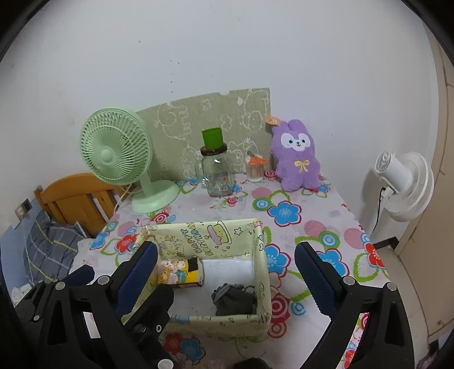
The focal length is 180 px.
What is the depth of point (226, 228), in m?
0.265
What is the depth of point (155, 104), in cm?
49.1
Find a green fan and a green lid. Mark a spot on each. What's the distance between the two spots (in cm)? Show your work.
Green fan: pixel (115, 142), depth ~ 33.0 cm
Green lid: pixel (213, 140), depth ~ 42.7 cm
Gap across the image ~ 22.1 cm
Depth gap = 42.7 - 33.0 = 9.7 cm
Straight-line distance = sqrt(gap across the image**2 + depth gap**2) = sqrt(22.1**2 + 9.7**2) = 24.1 cm
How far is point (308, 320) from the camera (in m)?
0.188
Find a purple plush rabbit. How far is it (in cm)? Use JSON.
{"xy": [292, 144], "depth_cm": 45.4}
